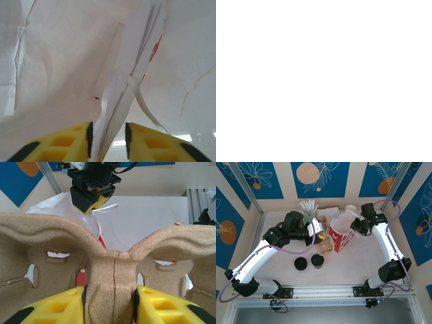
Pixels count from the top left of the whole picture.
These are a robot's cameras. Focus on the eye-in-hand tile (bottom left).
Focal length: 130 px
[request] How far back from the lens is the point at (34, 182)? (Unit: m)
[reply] 0.680 m.
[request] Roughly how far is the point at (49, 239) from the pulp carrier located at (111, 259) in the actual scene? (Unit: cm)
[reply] 4.1 cm.
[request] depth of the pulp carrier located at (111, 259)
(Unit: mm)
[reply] 80 mm.
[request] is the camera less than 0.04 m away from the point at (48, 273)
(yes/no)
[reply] No.
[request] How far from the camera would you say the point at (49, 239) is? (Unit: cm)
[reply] 8.3 cm.
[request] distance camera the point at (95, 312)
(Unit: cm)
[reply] 7.7 cm.
